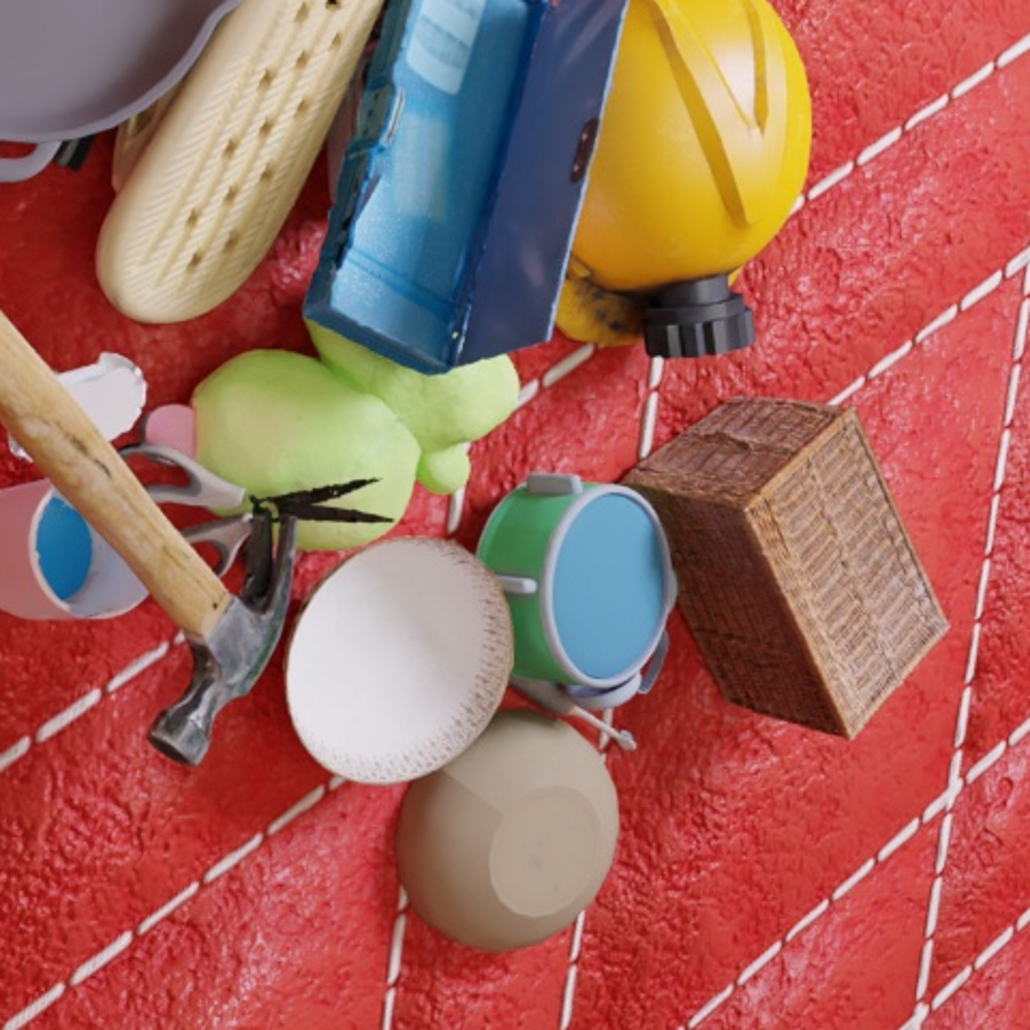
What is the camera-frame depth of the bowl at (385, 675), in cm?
112.7
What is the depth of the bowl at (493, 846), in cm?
120.3
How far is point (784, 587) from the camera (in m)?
1.181
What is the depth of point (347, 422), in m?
1.028
